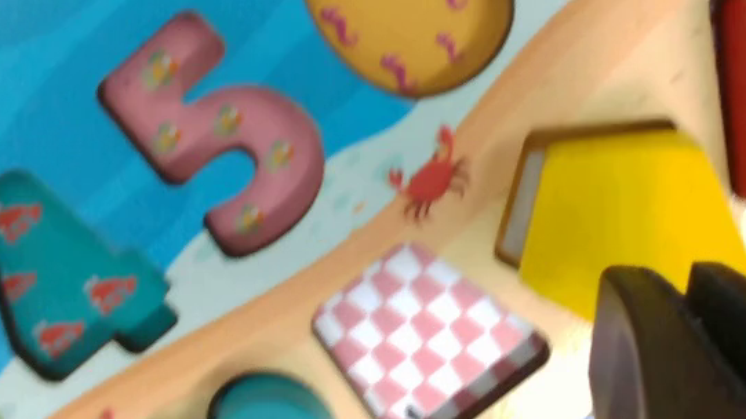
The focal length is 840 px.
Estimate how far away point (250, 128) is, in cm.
13.7
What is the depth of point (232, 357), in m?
0.15
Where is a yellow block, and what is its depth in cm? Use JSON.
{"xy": [629, 197], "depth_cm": 13.2}
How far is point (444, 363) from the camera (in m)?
0.15
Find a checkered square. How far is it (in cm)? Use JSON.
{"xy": [424, 345], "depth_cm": 15.0}
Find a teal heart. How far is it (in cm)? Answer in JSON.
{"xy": [258, 404], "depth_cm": 14.1}
